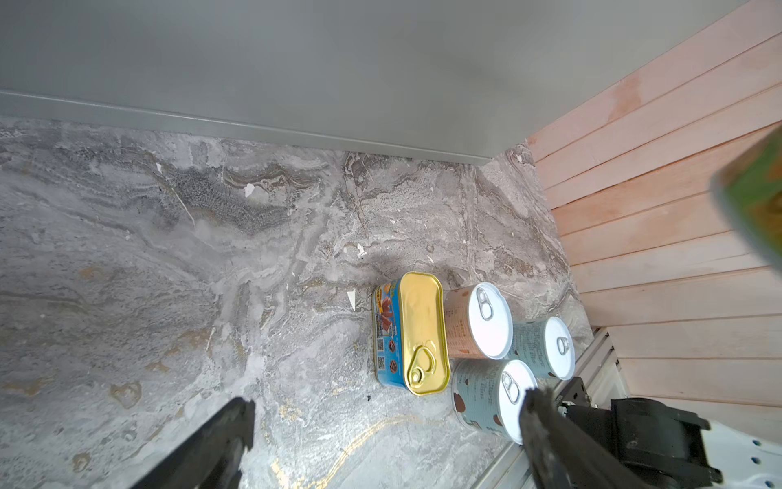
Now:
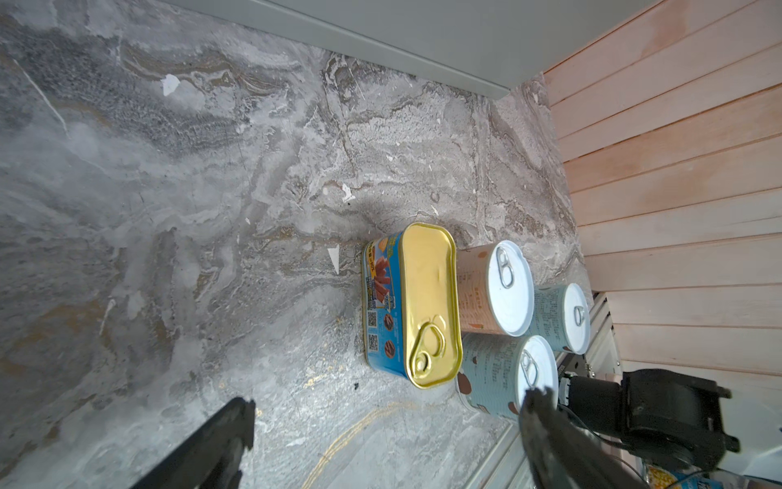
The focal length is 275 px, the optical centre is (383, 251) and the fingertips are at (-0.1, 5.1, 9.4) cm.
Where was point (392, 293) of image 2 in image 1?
[394, 324]
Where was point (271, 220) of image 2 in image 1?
[308, 273]
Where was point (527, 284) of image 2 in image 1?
[506, 317]
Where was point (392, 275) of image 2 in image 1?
[393, 310]
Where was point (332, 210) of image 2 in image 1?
[350, 263]
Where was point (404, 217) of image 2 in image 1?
[404, 266]
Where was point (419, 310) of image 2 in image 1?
[414, 336]
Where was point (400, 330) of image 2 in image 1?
[400, 351]
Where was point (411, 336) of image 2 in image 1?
[408, 356]
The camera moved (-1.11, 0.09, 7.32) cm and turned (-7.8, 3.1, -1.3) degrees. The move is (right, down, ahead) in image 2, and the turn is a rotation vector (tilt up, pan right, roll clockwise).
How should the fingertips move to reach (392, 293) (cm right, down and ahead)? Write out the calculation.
In image 1: (394, 324)
Lens distortion: small
Corrected for the turn = (394, 324) rotated by (7.8, -3.1, 1.3) degrees = (378, 285)
Disparity in x = 378 - 392 = -14 px
Pixels from centre = 378 - 383 = -5 px
Depth = (focal length * move right - pixels from centre * move ahead) / disparity = (275 * (-1.11) - (-5) * 7.32) / (-14) = (-305.25 - (-36.6)) / (-14) = -268.65 / (-14) = 19.2 cm
Right of the camera ~ 0.6 cm
Down from the camera ~ 2.7 cm
Offset = (right, down, depth) - fingertips = (0.6, 2.7, 19.2) - (-0.1, 5.1, 9.4) = (0.7, -2.4, 9.8) cm
Between the fingers? no
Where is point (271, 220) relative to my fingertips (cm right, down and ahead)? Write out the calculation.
In image 1: (308, 273)
Lens distortion: small
Corrected for the turn = (308, 273) rotated by (7.8, -3.1, 1.3) degrees = (292, 234)
Disparity in x = 292 - 271 = 21 px
Pixels from centre = 292 - 383 = -91 px
Depth = (focal length * move right - pixels from centre * move ahead) / disparity = (275 * (-1.11) - (-91) * 7.32) / 21 = (-305.25 - (-666.12)) / 21 = 360.87 / 21 = 17.2 cm
Right of the camera = (x - centre x) * depth / focal length = (271 - 383) * 17.2 / 275 = -7.0 cm
Down from the camera = (y - centre y) * depth / focal length = (220 - 251) * 17.2 / 275 = -1.9 cm
Offset = (right, down, depth) - fingertips = (-7.0, -1.9, 17.2) - (-0.1, 5.1, 9.4) = (-6.9, -7.0, 7.8) cm
Between the fingers? no
